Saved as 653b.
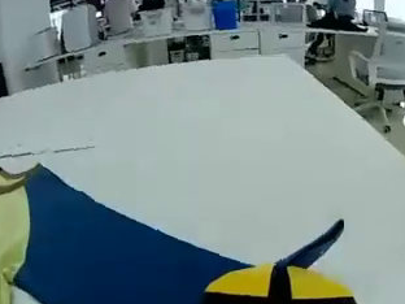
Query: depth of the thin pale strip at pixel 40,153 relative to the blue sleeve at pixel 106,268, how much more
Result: 225 millimetres
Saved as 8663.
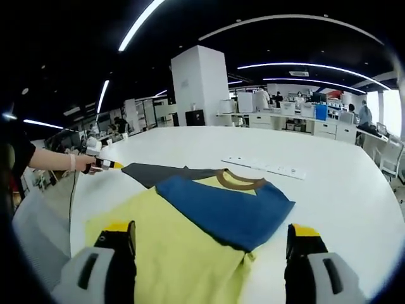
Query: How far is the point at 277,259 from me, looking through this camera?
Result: 140 millimetres
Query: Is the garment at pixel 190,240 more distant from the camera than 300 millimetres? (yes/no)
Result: no
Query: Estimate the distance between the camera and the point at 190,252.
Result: 176 millimetres
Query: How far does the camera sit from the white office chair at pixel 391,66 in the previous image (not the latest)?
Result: 1754 millimetres
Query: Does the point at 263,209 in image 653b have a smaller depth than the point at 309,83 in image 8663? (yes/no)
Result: yes
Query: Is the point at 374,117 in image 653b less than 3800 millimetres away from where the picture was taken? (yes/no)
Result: yes
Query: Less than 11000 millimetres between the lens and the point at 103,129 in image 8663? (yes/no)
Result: yes
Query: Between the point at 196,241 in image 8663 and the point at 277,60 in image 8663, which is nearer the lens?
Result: the point at 196,241 in image 8663
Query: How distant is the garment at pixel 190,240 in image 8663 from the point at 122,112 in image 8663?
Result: 6377 millimetres
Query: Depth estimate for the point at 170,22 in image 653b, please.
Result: 2174 millimetres
